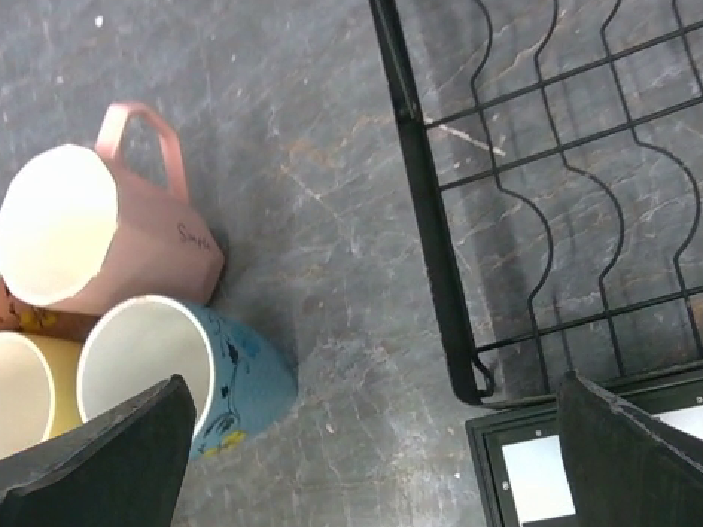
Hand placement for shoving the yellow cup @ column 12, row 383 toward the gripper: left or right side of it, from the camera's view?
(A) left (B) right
A
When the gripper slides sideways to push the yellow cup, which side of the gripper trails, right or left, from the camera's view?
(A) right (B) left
A
